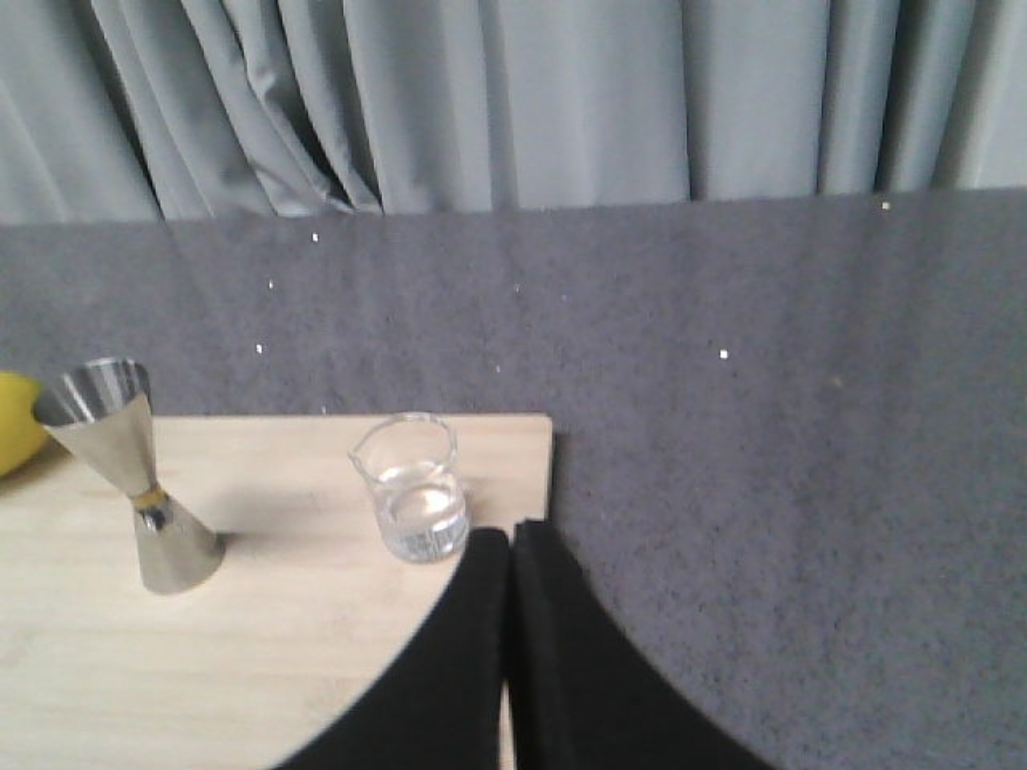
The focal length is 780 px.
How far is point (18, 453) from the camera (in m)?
0.456
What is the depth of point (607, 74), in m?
0.668
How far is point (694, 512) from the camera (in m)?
0.422
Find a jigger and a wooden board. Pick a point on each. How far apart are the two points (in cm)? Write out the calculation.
Jigger: at (98, 413), depth ~ 34.3 cm
Wooden board: at (219, 674), depth ~ 34.8 cm
Offset in the image plane ~ 12.6 cm
Depth offset = 34.8 - 34.3 = 0.5 cm
Straight-line distance = sqrt(offset in the image plane**2 + depth offset**2) = sqrt(12.6**2 + 0.5**2) = 12.6 cm
